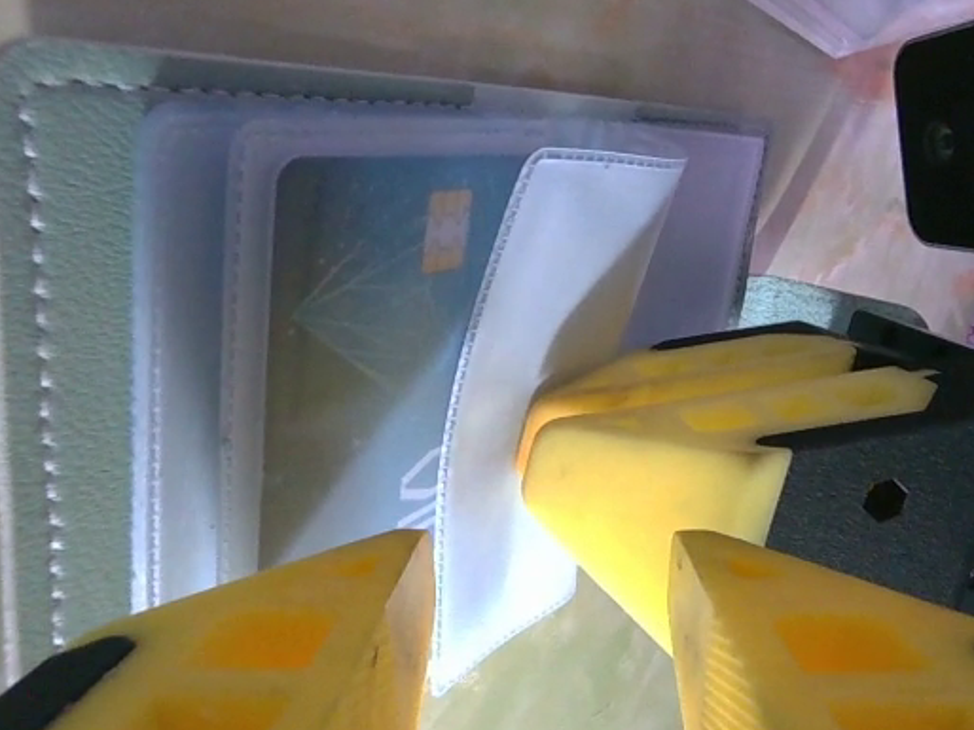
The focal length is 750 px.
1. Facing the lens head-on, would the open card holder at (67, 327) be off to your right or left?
right
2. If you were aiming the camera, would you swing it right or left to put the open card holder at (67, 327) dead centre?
left
